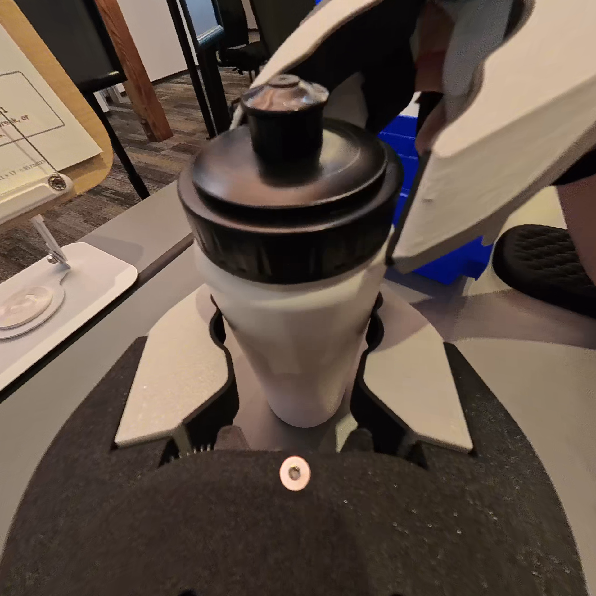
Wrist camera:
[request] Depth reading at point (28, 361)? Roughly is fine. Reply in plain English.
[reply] 26 centimetres.
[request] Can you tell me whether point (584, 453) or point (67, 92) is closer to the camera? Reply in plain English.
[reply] Point (584, 453).
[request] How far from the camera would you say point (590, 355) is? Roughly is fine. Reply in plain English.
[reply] I'd say 24 centimetres.
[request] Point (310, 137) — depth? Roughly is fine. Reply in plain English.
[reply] Depth: 6 centimetres.
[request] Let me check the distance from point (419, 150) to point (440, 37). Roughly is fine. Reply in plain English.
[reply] Straight line: 4 centimetres.
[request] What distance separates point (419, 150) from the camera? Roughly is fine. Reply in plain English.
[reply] 13 centimetres or so.
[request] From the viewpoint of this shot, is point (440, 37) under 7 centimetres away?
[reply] No
